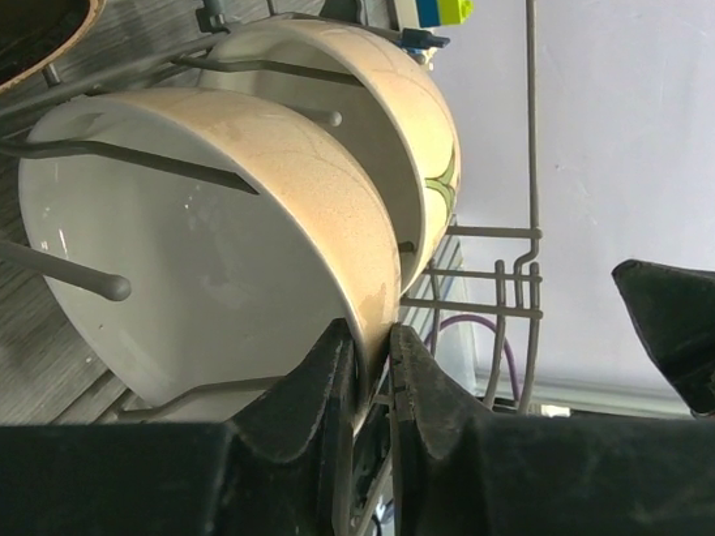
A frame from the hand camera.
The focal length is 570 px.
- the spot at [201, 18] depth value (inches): 11.0
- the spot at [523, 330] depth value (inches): 31.3
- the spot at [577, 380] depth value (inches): 31.6
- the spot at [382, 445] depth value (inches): 19.5
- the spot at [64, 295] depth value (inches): 7.1
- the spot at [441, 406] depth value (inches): 3.3
